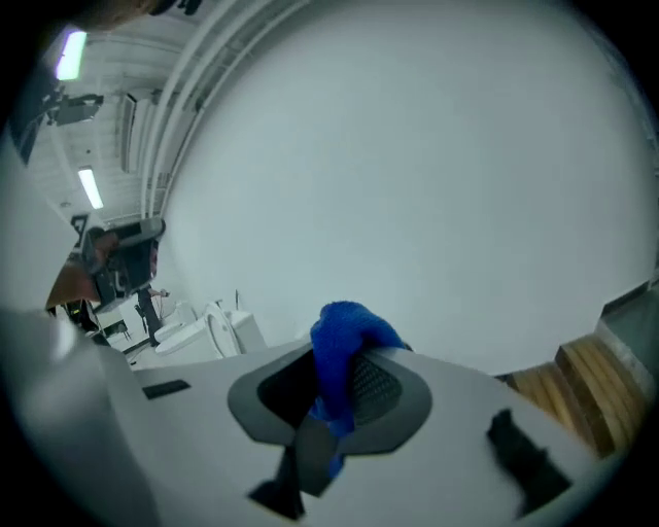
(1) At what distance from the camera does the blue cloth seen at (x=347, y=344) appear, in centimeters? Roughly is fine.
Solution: Approximately 8 cm
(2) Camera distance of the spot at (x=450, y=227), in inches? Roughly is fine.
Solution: Approximately 21 in
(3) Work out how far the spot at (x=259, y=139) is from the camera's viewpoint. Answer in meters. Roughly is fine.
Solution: Approximately 0.81 m
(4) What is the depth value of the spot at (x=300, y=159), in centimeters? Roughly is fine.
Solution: Approximately 74 cm
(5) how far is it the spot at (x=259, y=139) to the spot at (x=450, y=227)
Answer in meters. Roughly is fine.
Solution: Approximately 1.19 m
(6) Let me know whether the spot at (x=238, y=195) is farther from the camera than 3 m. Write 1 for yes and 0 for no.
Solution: 0
